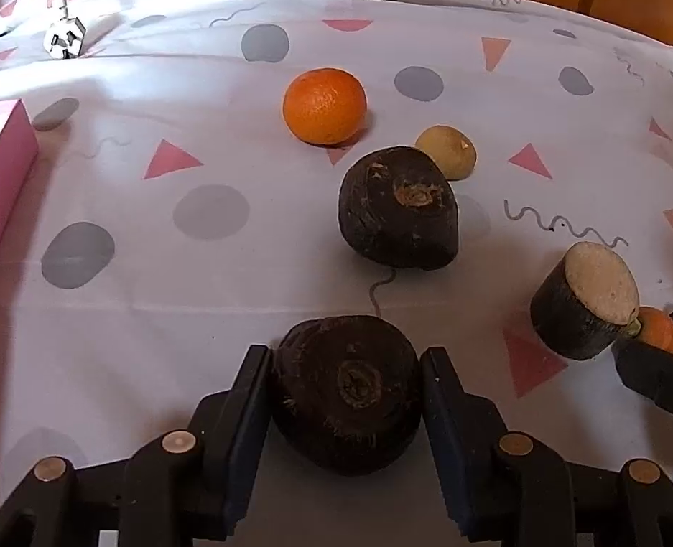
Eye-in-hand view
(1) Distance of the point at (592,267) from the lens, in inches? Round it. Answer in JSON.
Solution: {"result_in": 5}
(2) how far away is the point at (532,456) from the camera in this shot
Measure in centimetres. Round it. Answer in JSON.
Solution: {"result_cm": 7}
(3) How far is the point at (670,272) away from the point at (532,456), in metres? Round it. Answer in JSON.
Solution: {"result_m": 0.17}
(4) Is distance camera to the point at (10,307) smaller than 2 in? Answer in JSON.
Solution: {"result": false}
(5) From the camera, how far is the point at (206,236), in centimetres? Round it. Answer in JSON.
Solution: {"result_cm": 16}
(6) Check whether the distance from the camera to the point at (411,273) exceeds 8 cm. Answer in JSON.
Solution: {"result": true}
